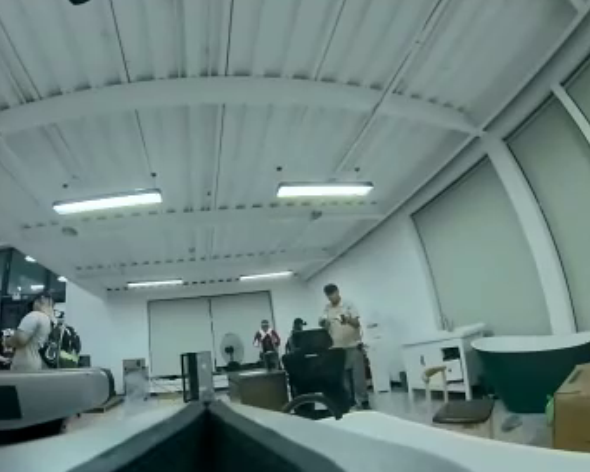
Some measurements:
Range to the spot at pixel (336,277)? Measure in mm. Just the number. 6088
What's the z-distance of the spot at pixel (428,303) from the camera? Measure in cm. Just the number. 386.9
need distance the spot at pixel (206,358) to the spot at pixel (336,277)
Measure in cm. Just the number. 341.2
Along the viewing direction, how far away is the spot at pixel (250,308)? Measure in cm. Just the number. 588.4
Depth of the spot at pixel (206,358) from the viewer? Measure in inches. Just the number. 193.6
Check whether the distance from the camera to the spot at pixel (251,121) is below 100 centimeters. nope
